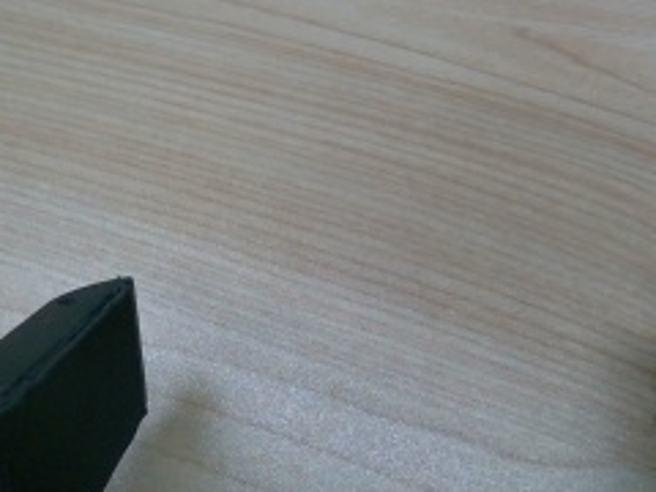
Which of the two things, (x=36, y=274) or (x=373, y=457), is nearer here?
(x=373, y=457)

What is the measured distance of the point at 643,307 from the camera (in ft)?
0.344

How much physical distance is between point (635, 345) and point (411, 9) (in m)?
0.098

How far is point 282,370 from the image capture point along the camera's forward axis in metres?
0.106

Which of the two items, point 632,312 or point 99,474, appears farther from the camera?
point 632,312

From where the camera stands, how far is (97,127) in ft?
0.460

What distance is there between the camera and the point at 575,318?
105mm

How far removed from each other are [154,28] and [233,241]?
0.070 metres

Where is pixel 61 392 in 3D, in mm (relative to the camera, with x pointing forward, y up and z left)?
(68, -17, 30)

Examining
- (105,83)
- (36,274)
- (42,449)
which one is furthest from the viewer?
(105,83)

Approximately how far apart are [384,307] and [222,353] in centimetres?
3.1

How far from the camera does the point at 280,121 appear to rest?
136mm

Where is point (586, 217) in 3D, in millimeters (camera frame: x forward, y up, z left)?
(115, 6, -51)

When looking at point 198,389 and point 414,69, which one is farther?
point 414,69

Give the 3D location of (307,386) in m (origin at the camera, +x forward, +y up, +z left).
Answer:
(0.104, -0.025, 0.003)

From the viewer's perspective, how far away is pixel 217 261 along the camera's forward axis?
119 mm

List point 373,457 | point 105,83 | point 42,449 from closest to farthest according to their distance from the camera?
point 42,449
point 373,457
point 105,83

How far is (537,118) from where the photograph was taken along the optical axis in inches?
5.09

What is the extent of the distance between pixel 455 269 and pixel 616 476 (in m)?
0.044

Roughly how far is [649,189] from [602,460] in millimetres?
56

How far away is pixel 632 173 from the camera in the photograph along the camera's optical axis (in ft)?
0.392

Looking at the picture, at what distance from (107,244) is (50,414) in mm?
62

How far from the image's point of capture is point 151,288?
11.7cm
